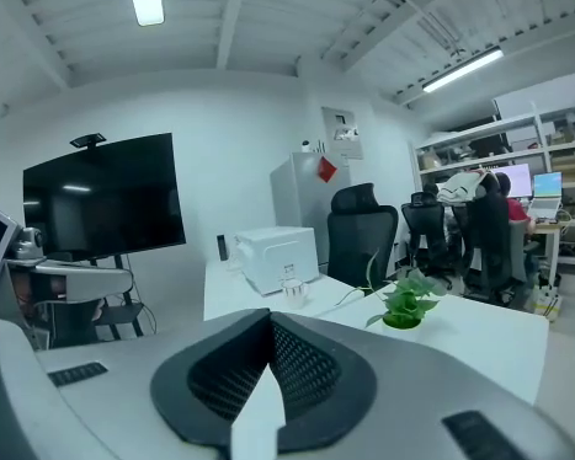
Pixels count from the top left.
- What's the camera depth reading for the spot at pixel (137, 90)?
A: 2.6 feet
B: 3.8 feet
C: 1.7 feet
- B: 3.8 feet
- For this image, determine the depth of the spot at pixel (166, 106).
A: 13.6 feet
B: 4.3 feet
C: 6.3 feet
D: 9.3 feet
- B: 4.3 feet
- distance the spot at pixel (350, 287) and the spot at pixel (377, 110)
A: 4.7 feet
B: 9.4 feet
C: 18.4 feet
D: 2.4 feet
- B: 9.4 feet
- Q: distance between the spot at pixel (137, 90) and the spot at pixel (166, 106)?
A: 1.3 feet
B: 2.2 feet
C: 3.7 feet
- A: 1.3 feet
- Please give distance of the spot at pixel (307, 180) from the spot at pixel (340, 271).
A: 2.2 feet
B: 3.1 feet
C: 1.5 feet
- A: 2.2 feet
- Work out how far the spot at pixel (350, 287) is from the camera's viewpoint.
A: 1.4 feet
B: 2.5 feet
- B: 2.5 feet
- Of the spot at pixel (340, 271) and the spot at pixel (181, 228), which is a longer way from the camera?
A: the spot at pixel (181, 228)
B: the spot at pixel (340, 271)
- B: the spot at pixel (340, 271)
- the spot at pixel (377, 110) further than 4.2 feet from cam
A: Yes
B: No
- A: Yes
